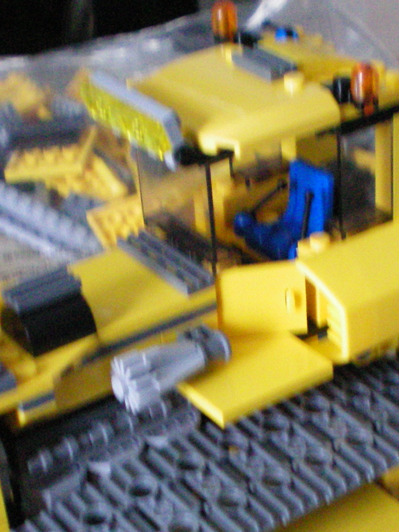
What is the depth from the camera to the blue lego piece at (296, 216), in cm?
33.4
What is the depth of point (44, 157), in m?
0.536
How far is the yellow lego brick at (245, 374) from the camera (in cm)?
31.5
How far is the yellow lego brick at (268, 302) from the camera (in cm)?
32.1
